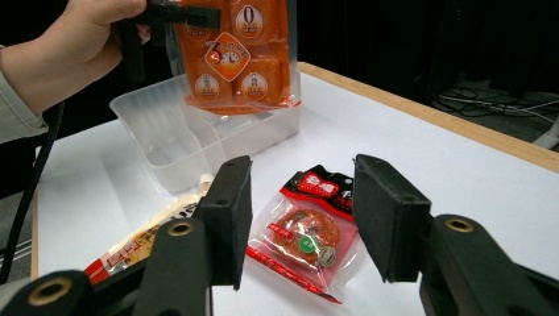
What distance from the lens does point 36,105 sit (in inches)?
13.01

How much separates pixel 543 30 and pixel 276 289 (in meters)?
2.021

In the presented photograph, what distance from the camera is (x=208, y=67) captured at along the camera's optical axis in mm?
372

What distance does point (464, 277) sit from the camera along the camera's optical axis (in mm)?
51

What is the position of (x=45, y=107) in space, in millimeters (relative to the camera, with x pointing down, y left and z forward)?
(-60, 278, 338)

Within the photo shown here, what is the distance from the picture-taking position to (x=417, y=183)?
32.9 centimetres

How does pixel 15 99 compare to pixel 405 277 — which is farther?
pixel 15 99

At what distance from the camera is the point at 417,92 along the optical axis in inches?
64.37

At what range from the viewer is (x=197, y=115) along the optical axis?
408 mm

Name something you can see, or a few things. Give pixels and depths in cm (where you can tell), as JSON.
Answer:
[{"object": "clear box", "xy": [158, 132]}, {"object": "orange bag", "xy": [239, 59], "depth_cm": 36.8}]

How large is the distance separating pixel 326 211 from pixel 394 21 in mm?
1473

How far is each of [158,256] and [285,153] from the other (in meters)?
0.344

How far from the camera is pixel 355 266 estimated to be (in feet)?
0.840

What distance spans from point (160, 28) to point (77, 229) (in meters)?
0.257

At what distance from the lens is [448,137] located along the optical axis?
0.391m

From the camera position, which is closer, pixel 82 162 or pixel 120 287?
pixel 120 287

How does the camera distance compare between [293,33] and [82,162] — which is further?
[82,162]

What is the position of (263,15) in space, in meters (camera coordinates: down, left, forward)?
(-0.173, 0.019, 0.346)
